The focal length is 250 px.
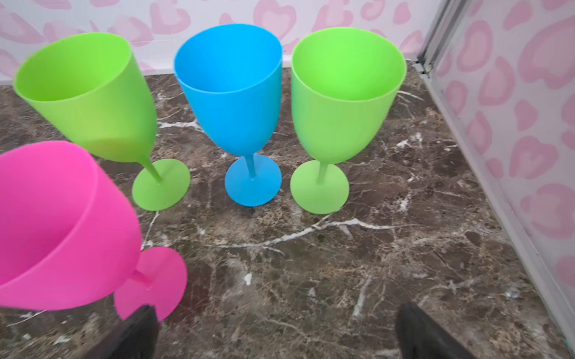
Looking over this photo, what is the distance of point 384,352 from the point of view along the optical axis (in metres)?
0.23

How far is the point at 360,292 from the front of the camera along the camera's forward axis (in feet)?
0.85

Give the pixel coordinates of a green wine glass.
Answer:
[96, 96]

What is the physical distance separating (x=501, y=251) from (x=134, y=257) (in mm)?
362

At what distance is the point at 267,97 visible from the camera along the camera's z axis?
7.25 inches

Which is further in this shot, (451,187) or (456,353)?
(451,187)

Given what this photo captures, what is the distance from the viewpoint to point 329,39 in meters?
0.21

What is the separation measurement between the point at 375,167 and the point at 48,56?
35.6 centimetres

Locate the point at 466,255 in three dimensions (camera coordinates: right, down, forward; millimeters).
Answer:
(194, 78, 281)

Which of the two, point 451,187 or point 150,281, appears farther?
point 451,187

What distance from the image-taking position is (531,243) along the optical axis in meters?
0.34

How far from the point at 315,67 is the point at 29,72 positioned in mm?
230

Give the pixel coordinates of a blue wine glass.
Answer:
[233, 88]

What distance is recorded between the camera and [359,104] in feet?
0.53

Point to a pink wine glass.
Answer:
(27,223)

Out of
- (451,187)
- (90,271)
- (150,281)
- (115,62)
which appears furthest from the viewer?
(451,187)

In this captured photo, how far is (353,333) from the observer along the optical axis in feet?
0.79

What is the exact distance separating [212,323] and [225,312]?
0.01 metres

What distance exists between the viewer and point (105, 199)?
0.442 feet

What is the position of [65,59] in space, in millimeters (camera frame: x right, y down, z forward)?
(-191, -97, 202)
